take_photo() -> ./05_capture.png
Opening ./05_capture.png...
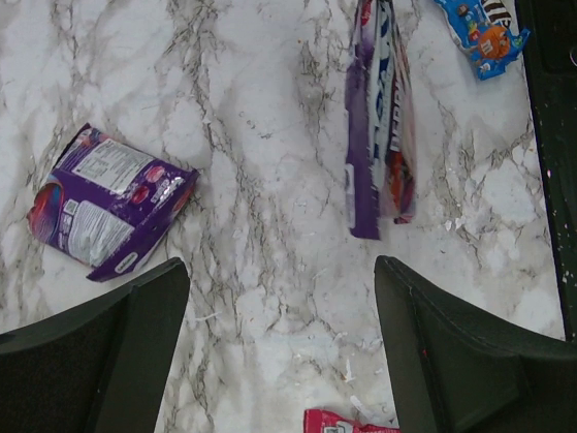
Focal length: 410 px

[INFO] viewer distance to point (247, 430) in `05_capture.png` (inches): 13.4
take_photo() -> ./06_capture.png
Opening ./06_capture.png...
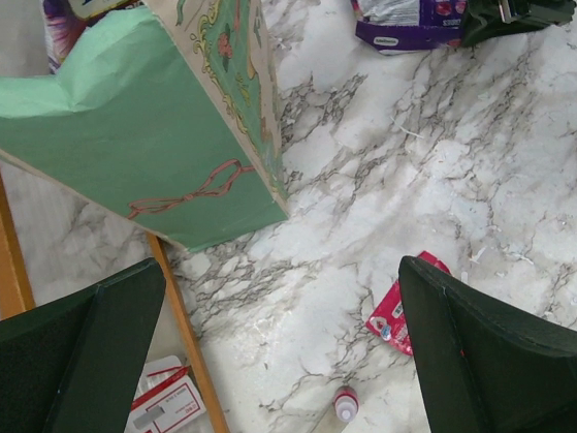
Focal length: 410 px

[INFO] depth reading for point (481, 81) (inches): 15.5
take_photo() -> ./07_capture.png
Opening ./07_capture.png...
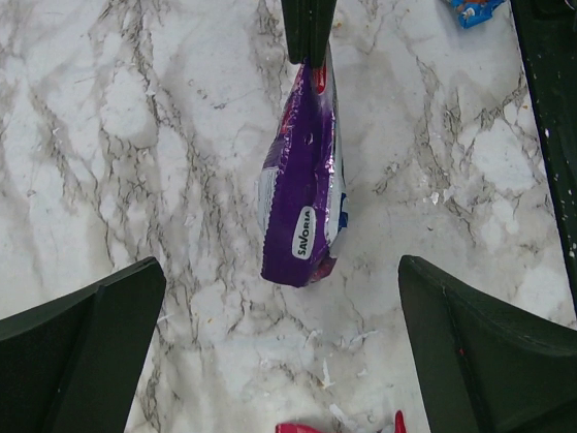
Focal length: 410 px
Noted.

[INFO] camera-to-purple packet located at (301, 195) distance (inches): 6.8
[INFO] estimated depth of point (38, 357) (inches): 3.1
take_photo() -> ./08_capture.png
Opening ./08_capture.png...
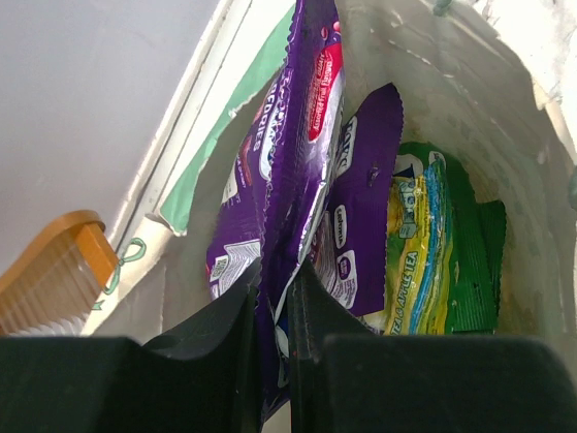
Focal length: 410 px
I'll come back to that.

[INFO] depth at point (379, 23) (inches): 6.5
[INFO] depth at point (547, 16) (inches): 12.6
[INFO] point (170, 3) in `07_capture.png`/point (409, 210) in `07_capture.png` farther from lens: point (170, 3) in `07_capture.png`
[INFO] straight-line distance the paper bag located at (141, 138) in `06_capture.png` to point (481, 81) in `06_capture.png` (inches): 13.2
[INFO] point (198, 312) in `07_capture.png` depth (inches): 12.1
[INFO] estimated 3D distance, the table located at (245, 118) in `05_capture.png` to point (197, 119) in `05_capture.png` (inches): 2.0
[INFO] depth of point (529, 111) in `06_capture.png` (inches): 15.0
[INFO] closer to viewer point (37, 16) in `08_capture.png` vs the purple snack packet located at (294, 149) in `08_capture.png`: purple snack packet located at (294, 149) in `08_capture.png`
